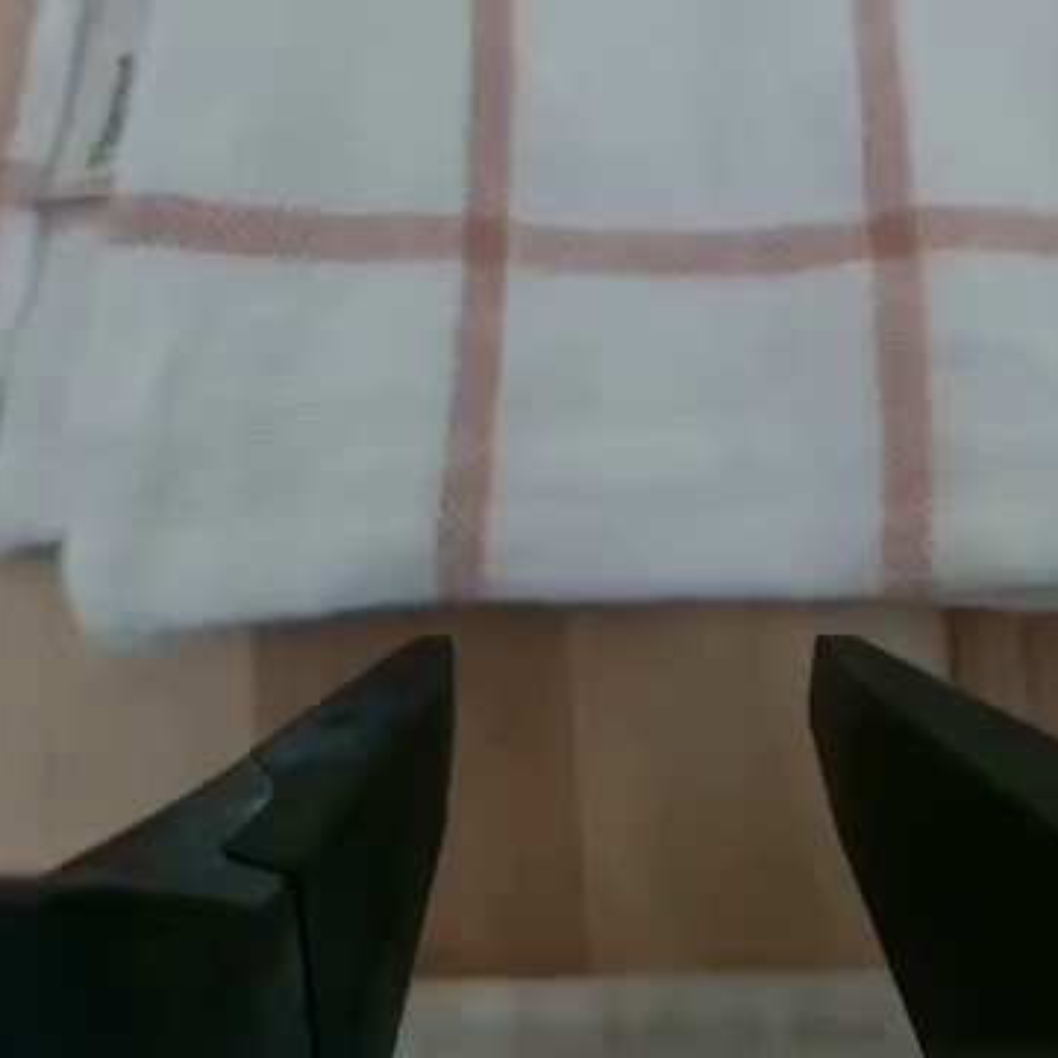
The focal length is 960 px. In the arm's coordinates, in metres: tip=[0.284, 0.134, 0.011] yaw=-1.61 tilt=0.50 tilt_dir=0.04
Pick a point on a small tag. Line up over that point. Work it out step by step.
Small tag: pixel (74, 163)
Spot straight below the gripper: (635, 681)
Error right in the picture: about -0.080 m
Error up in the picture: about 0.073 m
Picture right, in the arm's axes = (cos(yaw), sin(yaw)) = (cos(-1.61), sin(-1.61)) = (-0.039, -0.999)
Picture up, in the arm's axes = (-sin(yaw), cos(yaw)) = (0.999, -0.039)
Move = error right * picture right + error up * picture up = -0.080 * (-0.039, -0.999) + 0.073 * (0.999, -0.039) = (0.076, 0.077) m
Goal = tip + move = (0.284, 0.134) + (0.076, 0.077) = (0.360, 0.211) m
Length of the move = sqrt(0.076^2 + 0.077^2) = 0.108 m
Lined up before moving (within 0.02 m)? 0.108 >= 0.02, so no
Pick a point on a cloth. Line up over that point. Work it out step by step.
Cloth: pixel (603, 298)
Spot straight below the gripper: (635, 681)
Error right in the picture: about -0.004 m
Error up in the picture: about 0.051 m
Picture right, in the arm's axes = (cos(yaw), sin(yaw)) = (cos(-1.61), sin(-1.61)) = (-0.039, -0.999)
Picture up, in the arm's axes = (-sin(yaw), cos(yaw)) = (0.999, -0.039)
Move = error right * picture right + error up * picture up = -0.004 * (-0.039, -0.999) + 0.051 * (0.999, -0.039) = (0.051, 0.002) m
Goal = tip + move = (0.284, 0.134) + (0.051, 0.002) = (0.335, 0.136) m
Length of the move = sqrt(0.051^2 + 0.002^2) = 0.051 m
Lined up before moving (within 0.02 m)? 0.051 >= 0.02, so no
